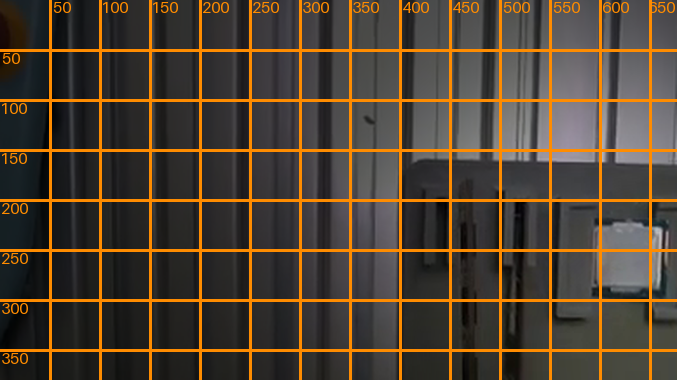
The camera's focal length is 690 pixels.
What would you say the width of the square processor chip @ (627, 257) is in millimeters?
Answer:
About 32 mm.
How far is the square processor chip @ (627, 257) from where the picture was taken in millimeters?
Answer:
About 330 mm.
